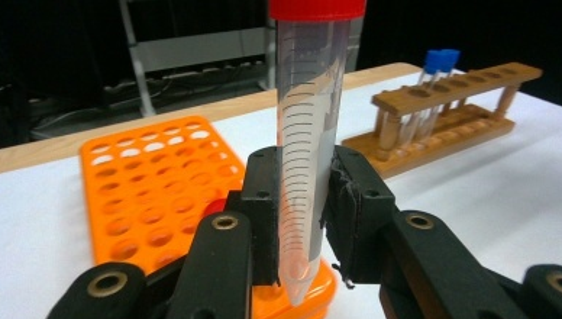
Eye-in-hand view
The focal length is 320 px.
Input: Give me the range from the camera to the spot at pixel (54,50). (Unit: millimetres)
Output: 1442 mm.
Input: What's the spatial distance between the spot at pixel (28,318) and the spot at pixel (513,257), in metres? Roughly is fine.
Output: 0.37 m.
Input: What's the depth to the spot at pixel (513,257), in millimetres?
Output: 262 mm.
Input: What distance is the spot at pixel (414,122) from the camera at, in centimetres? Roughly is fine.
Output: 33 cm.
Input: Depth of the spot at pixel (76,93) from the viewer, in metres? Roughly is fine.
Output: 1.57 m.
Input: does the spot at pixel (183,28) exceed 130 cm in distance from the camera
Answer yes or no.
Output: Yes.
